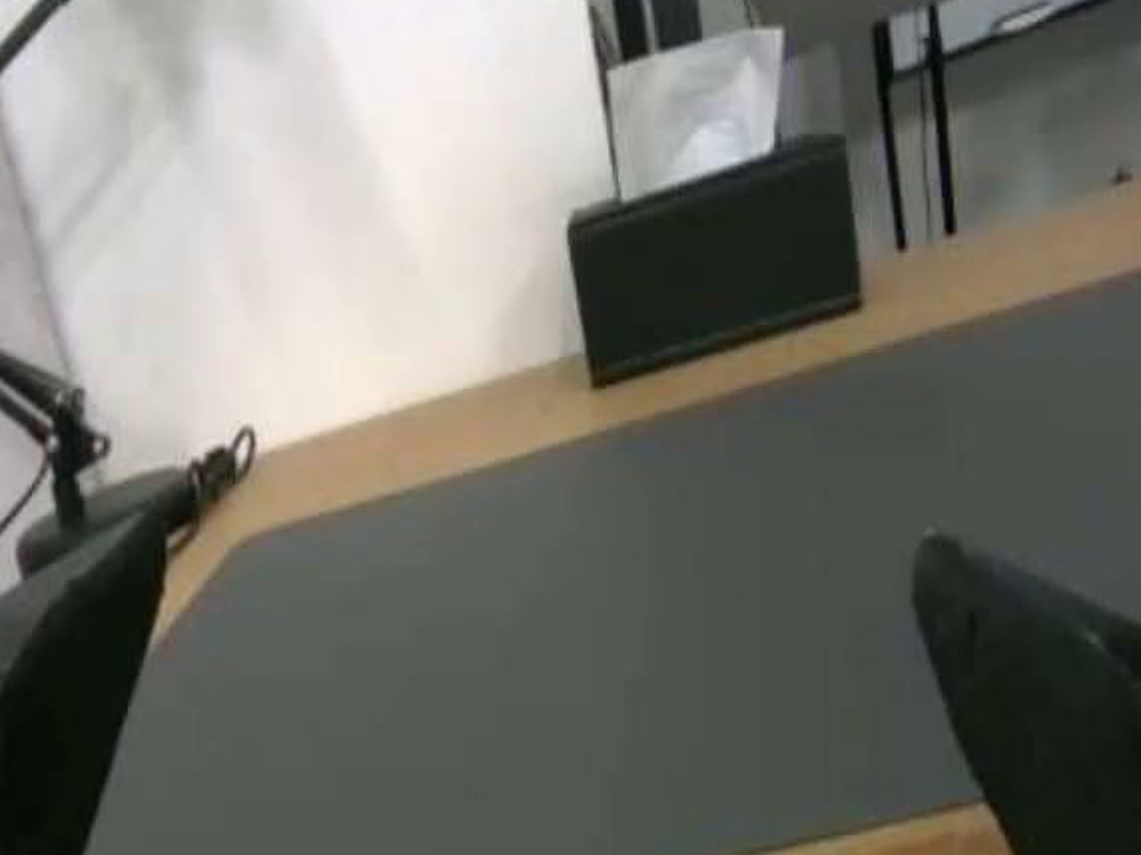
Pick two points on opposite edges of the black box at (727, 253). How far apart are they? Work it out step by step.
True size ≈ 18.9 cm
Edge pixels: (580, 298), (853, 216)
Apparent size = √((853 - 580)² + (298 - 216)²) = 285 px
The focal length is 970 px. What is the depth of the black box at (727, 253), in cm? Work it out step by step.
Distance from the camera = focal length · true size / apparent size = 970 · 18.9 / 285 = 64.3 cm
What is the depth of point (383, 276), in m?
0.857
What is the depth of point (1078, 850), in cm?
9.5
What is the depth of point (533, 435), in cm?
66.0
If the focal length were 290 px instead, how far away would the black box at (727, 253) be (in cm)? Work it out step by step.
Distance from the camera = focal length · true size / apparent size = 290 · 18.9 / 285 = 19.2 cm
